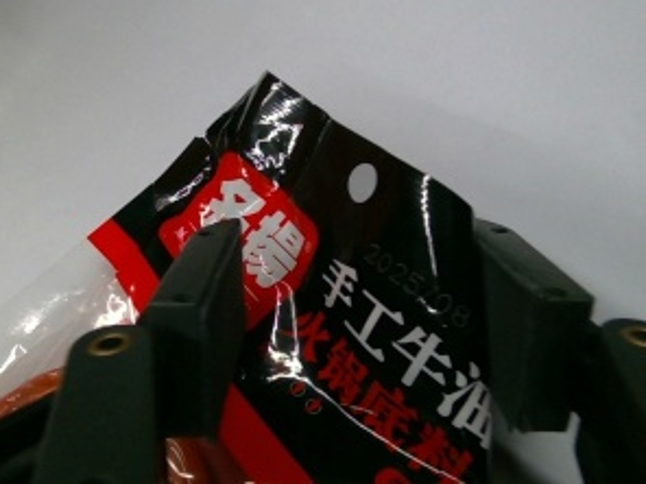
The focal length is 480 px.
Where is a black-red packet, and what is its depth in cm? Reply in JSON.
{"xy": [359, 400], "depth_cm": 8.0}
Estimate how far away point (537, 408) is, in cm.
6.9
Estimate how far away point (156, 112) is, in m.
0.17
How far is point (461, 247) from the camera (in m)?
0.08
